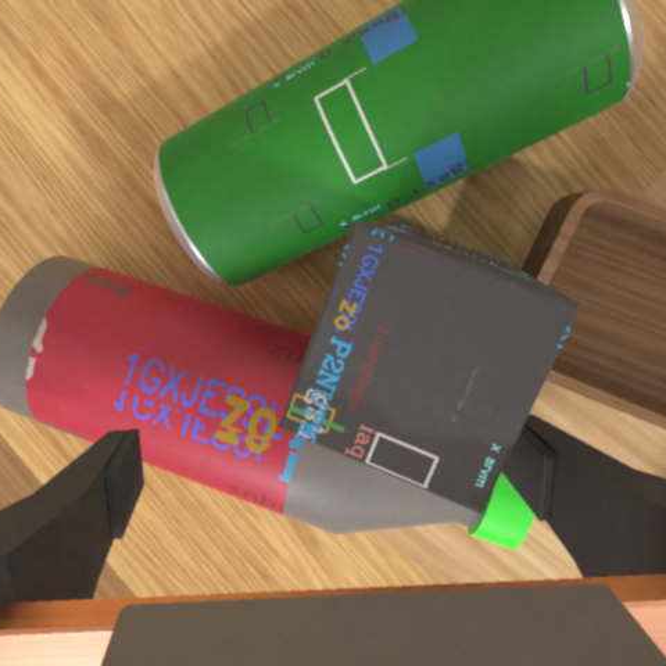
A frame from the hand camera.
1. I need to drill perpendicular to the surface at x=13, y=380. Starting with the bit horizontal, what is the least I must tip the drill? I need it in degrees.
76 deg
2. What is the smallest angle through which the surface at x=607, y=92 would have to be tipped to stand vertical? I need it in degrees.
28 deg
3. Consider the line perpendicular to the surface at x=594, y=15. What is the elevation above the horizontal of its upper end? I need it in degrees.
76 deg
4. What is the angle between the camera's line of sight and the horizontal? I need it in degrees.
76 deg
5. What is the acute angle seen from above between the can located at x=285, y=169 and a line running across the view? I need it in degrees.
25 deg
